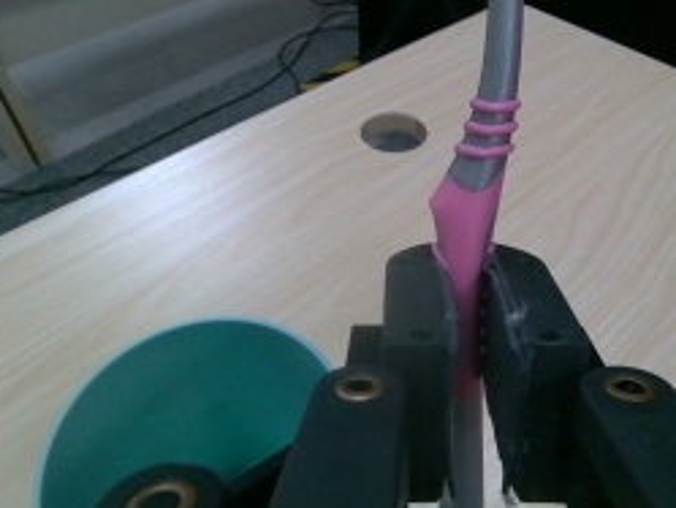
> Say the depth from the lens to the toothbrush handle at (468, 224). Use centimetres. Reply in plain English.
The depth of the toothbrush handle at (468, 224) is 9.9 centimetres.
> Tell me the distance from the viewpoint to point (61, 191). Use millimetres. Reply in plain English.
Point (61, 191) has a depth from the camera of 1498 millimetres.
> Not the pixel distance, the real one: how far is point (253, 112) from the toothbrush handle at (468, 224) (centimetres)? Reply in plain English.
The Euclidean distance from point (253, 112) to the toothbrush handle at (468, 224) measures 169.0 centimetres.
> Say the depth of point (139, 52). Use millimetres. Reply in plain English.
Point (139, 52) is at a depth of 1917 millimetres.
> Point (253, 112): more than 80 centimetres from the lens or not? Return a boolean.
True
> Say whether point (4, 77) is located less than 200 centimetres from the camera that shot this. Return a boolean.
True
